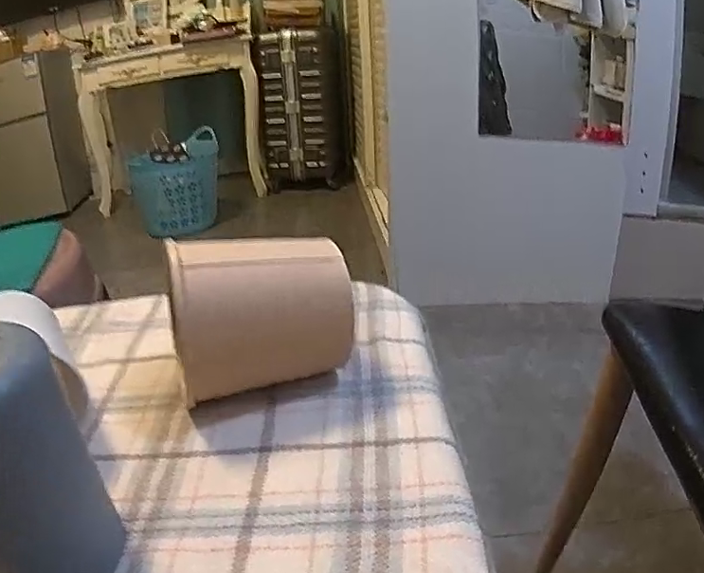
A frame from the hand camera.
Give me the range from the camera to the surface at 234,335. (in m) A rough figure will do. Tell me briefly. Somewhere near 0.3 m.
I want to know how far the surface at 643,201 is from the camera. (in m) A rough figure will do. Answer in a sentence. The surface at 643,201 sits about 1.4 m away.
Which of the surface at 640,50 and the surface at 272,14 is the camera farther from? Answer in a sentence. That's the surface at 272,14.
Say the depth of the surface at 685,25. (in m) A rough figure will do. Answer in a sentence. I'd estimate 2.2 m.
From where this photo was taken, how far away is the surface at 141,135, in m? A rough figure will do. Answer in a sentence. The surface at 141,135 sits about 2.6 m away.
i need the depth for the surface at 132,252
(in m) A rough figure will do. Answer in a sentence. The camera is 2.0 m from the surface at 132,252.
